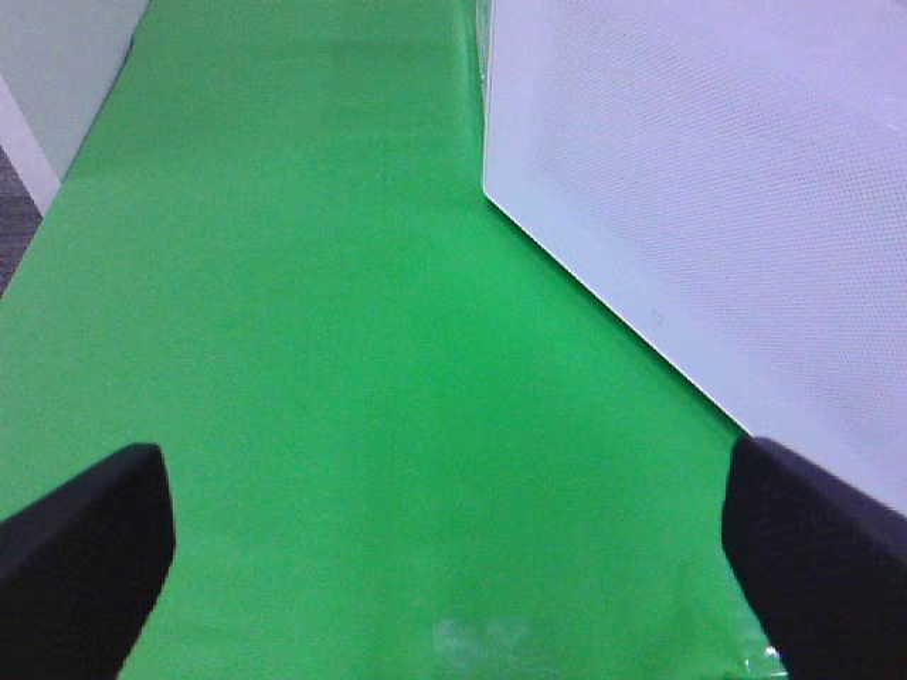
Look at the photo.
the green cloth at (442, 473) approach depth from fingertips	23 centimeters
